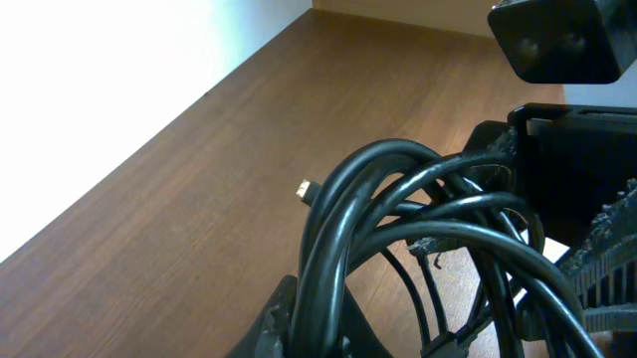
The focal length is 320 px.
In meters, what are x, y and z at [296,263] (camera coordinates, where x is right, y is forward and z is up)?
(-0.031, 0.426, -0.110)

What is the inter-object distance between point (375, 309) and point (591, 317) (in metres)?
0.295

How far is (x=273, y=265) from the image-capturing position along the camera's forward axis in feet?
1.406

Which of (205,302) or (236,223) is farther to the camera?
(236,223)

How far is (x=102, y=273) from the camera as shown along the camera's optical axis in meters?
0.443

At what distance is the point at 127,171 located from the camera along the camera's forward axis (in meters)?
0.566

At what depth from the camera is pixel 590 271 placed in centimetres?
10.1

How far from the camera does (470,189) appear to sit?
10.9 cm

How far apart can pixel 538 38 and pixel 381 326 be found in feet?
1.090

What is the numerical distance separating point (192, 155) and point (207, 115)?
10.9 cm

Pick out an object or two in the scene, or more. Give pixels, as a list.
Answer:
- cable [399, 199]
- small gold-tipped plug [306, 187]

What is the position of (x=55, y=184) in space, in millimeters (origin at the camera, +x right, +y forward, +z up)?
(-411, 497, -7)

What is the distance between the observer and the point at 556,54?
0.119 meters

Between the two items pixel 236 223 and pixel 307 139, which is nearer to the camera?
pixel 236 223

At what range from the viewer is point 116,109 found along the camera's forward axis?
21.35 inches

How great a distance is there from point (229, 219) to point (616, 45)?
0.453m

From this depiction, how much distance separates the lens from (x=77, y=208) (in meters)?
0.524
